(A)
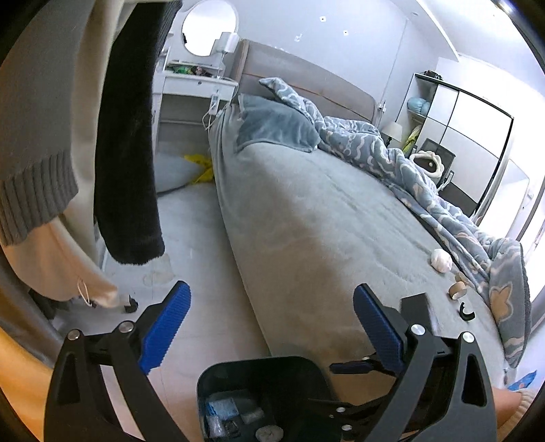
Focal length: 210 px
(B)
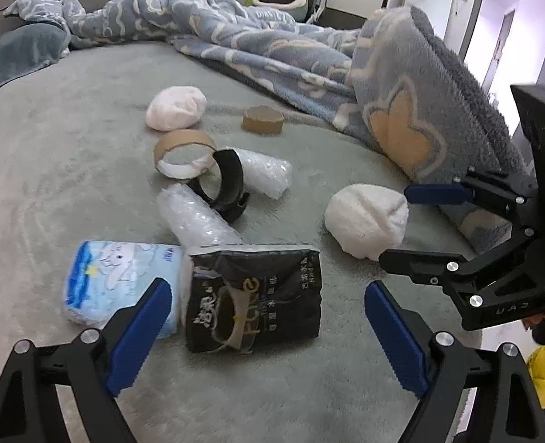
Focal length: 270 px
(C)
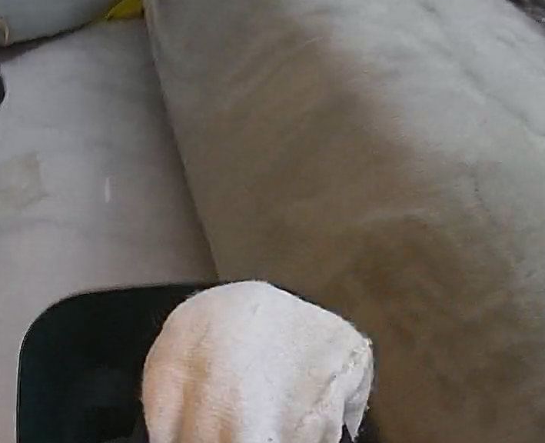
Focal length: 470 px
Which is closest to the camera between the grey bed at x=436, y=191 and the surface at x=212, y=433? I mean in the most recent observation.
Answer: The surface at x=212, y=433, I think.
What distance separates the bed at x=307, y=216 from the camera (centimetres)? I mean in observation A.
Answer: It's 47.6 centimetres away.
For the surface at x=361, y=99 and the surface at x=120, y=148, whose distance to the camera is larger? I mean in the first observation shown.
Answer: The farther one is the surface at x=361, y=99.
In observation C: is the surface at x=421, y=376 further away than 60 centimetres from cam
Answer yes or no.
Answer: No
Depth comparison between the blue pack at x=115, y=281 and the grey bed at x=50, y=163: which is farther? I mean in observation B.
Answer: That's the grey bed.
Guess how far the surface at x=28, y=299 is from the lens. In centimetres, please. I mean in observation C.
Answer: Approximately 59.1 centimetres.
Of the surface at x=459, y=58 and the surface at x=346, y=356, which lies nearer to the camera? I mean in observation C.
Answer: The surface at x=346, y=356 is in front.
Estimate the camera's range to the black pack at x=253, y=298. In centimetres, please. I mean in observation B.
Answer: Depth: 12.9 centimetres.
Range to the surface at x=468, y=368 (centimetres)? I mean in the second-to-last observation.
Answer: Estimated at 5.3 centimetres.
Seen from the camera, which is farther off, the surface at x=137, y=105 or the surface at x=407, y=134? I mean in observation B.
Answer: That would be the surface at x=137, y=105.
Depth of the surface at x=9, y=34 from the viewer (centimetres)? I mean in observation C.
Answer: The camera is 95.5 centimetres from the surface at x=9, y=34.
